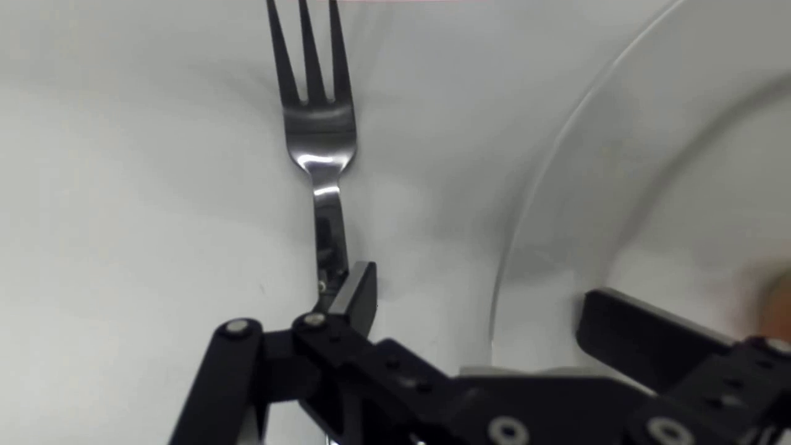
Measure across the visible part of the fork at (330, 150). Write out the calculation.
Real span ≈ 2.4 cm
Edge pixels: (290, 156), (355, 147)
Span in pixels = sqrt((355 - 290)^2 + (156 - 147)^2) = 66 px
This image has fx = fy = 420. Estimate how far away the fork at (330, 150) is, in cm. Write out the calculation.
Depth = focal length * real span / span in pixels = 420 * 2.4 / 66 = 15.3 cm
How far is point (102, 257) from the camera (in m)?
0.160
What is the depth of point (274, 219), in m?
0.157
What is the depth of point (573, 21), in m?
0.145
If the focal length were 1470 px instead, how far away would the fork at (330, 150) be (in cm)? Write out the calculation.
Depth = focal length * real span / span in pixels = 1470 * 2.4 / 66 = 53.5 cm
